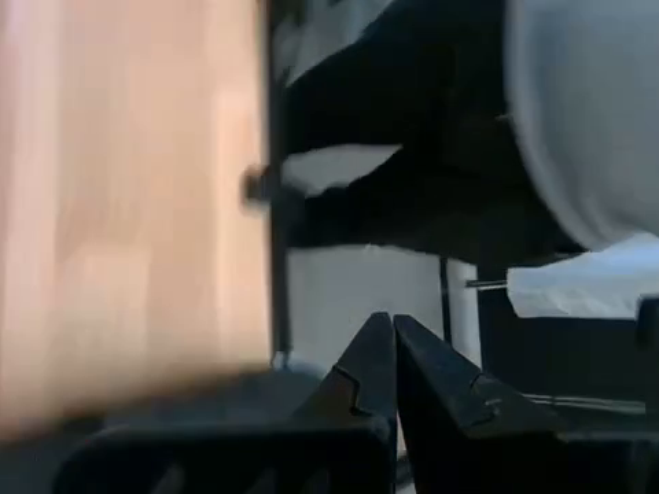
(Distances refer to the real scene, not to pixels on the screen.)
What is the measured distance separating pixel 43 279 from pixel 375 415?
0.218 metres

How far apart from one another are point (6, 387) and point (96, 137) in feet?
0.436

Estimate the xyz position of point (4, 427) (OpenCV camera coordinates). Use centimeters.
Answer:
(-14.3, 8.0, 20.2)

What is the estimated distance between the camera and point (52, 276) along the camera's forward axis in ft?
0.739

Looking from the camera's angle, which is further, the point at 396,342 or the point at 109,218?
the point at 109,218

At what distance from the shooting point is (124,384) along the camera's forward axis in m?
0.239

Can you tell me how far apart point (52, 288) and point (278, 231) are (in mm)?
145

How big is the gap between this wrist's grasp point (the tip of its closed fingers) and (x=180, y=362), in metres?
0.189

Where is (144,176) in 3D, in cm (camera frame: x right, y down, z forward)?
(-10.8, -4.1, 26.6)

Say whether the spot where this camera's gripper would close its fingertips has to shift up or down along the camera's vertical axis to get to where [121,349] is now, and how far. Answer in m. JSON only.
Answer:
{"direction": "down", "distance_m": 0.034}

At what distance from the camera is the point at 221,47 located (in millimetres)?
321

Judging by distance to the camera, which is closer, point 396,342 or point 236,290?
point 396,342

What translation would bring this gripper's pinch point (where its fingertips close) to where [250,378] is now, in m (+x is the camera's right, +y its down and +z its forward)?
(-0.066, 0.064, 0.179)

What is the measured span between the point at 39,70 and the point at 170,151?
0.075 m

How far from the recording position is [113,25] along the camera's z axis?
26.8cm

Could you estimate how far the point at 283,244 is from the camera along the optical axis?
331 mm

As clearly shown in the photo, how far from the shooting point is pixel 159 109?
280 mm

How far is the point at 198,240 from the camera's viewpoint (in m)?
0.283

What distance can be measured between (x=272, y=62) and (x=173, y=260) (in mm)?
182

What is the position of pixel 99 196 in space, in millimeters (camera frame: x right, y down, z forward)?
(-124, -27, 247)

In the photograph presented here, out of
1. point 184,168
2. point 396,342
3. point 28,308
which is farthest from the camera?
point 184,168

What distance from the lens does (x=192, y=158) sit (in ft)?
0.952

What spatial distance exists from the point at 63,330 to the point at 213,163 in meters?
0.134

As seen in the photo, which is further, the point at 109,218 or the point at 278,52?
the point at 278,52

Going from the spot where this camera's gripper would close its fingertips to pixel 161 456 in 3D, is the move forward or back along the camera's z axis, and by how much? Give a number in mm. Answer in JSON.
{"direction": "back", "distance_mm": 73}

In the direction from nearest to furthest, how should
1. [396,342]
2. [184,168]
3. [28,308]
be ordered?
1. [396,342]
2. [28,308]
3. [184,168]

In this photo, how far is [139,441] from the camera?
35 millimetres
